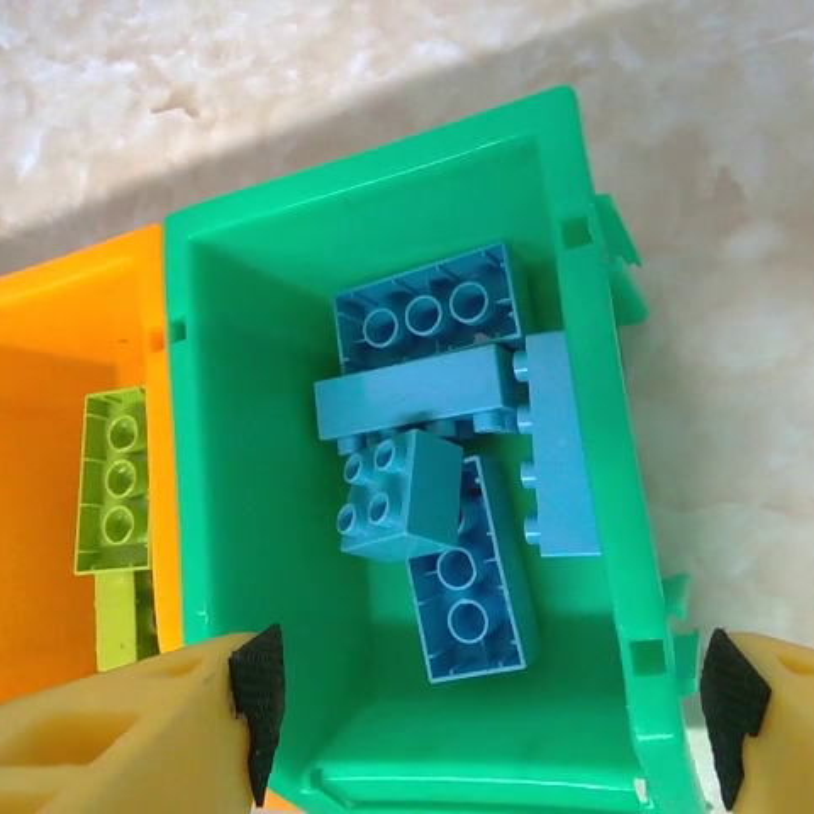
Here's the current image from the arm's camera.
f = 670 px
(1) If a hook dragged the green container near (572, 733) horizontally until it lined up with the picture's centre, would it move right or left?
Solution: left
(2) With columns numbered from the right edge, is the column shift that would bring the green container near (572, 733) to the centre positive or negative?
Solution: positive
